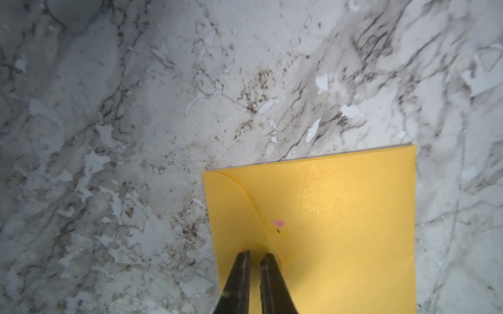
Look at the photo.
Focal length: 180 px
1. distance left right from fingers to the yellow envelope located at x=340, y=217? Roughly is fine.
right 4 cm
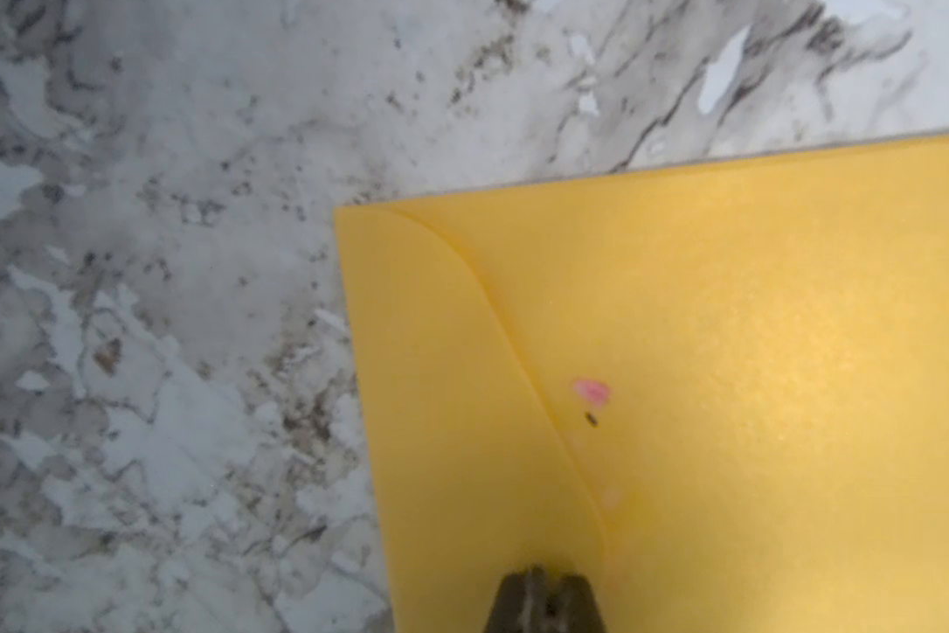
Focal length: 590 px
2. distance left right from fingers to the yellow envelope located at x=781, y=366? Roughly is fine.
right 4 cm
